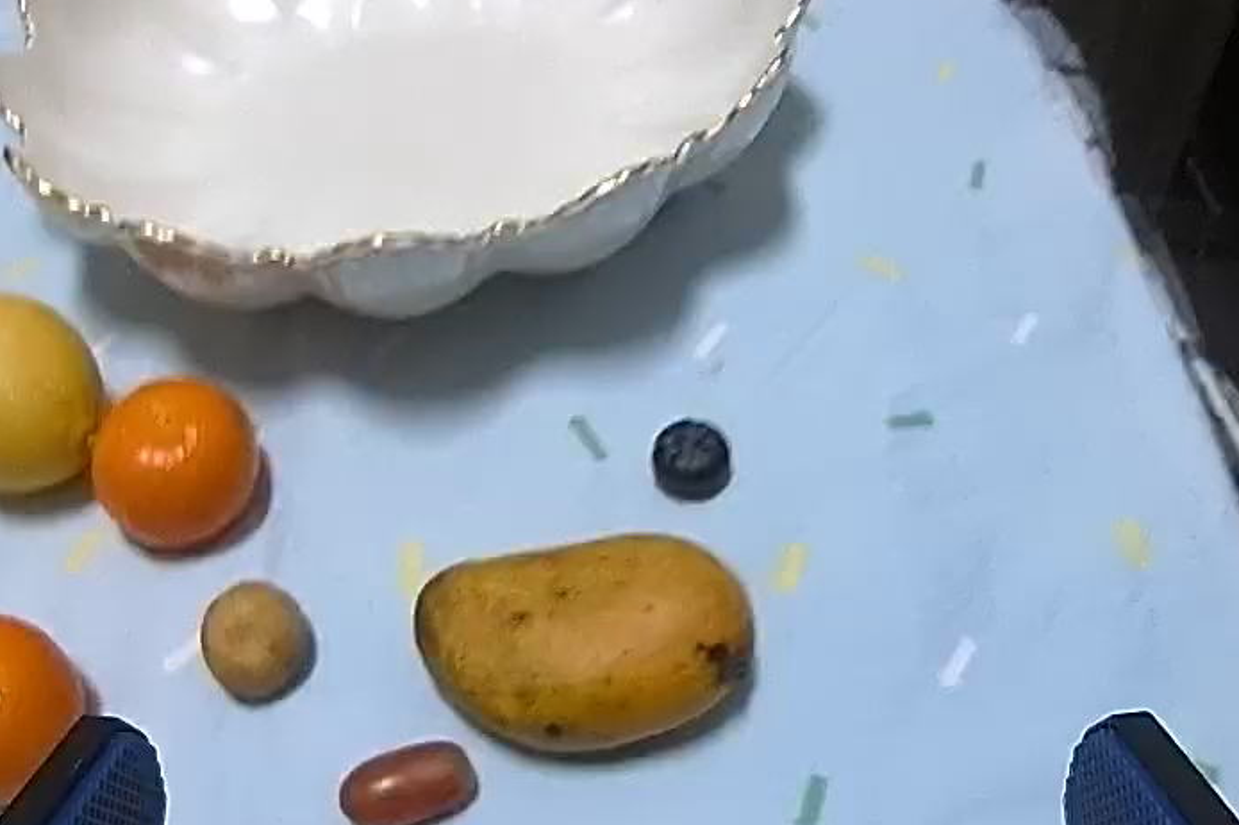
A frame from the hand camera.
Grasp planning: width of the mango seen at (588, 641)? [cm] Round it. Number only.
5
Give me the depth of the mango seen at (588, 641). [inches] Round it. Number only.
9
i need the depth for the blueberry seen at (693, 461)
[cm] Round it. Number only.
28
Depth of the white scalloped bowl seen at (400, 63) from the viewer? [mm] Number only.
406
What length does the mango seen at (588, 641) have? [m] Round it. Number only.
0.07
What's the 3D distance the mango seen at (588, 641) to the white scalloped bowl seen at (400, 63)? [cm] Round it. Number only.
26
